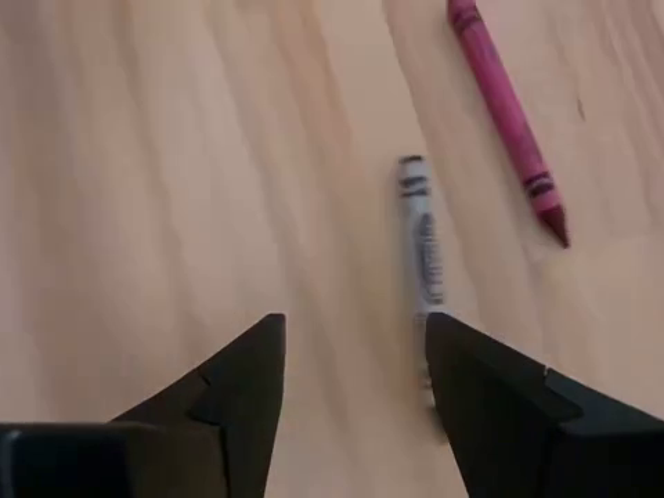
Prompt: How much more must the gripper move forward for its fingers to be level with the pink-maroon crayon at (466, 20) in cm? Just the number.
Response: 7.6

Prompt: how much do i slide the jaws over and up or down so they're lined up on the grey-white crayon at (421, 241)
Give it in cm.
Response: right: 2.4; up: 0.6

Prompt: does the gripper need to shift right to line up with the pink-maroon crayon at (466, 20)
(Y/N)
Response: Y

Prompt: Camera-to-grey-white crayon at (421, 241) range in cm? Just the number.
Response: 15.1

